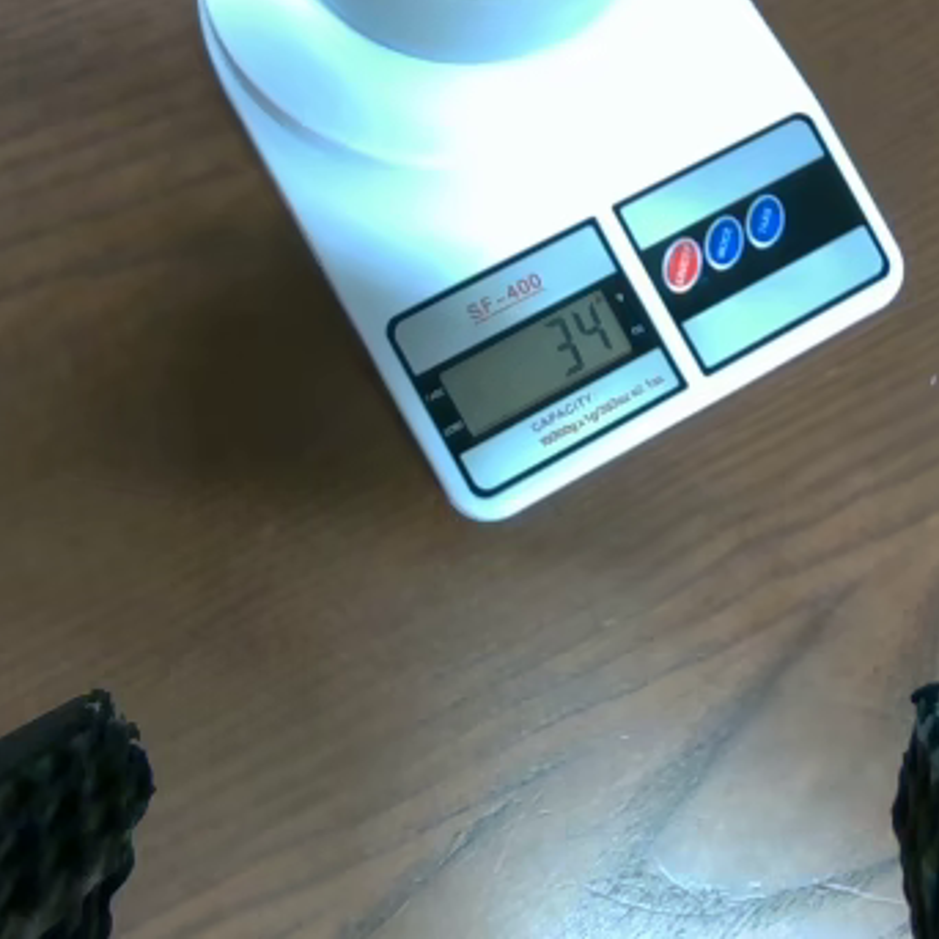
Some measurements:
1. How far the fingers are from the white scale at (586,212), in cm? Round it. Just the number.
19
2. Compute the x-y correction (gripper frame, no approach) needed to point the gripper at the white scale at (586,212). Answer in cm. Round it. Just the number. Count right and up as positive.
2, 2
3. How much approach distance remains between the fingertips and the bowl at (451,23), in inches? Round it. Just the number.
6
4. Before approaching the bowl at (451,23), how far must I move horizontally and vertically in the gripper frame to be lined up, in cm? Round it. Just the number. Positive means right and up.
-2, 7
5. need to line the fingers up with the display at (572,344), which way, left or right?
right
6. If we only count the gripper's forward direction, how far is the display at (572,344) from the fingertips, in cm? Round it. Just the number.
17
